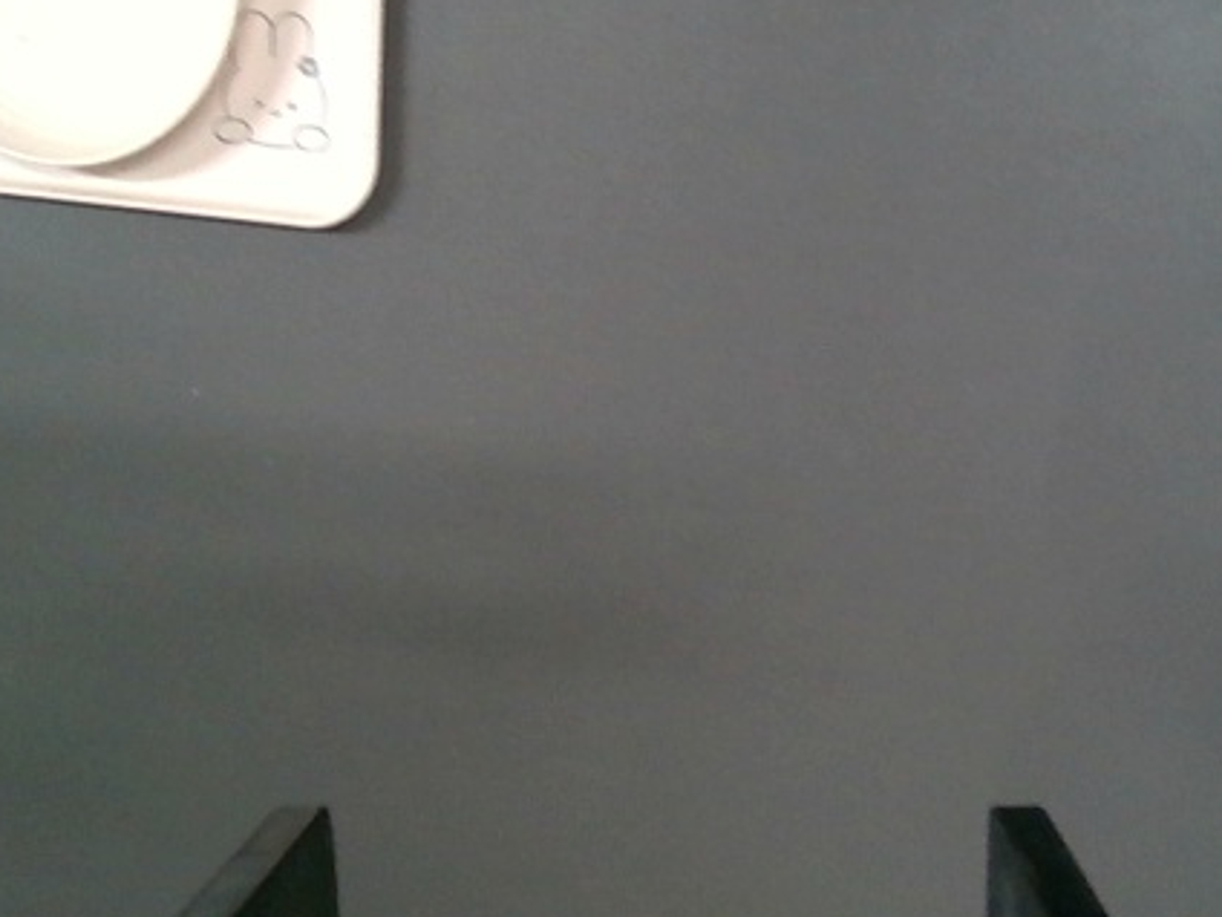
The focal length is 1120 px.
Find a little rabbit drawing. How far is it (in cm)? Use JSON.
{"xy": [275, 90], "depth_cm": 53.4}
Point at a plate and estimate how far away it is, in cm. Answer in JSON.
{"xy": [67, 59], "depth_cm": 54.5}
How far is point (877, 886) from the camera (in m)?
0.588
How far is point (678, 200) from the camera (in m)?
0.520
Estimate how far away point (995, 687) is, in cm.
55.4
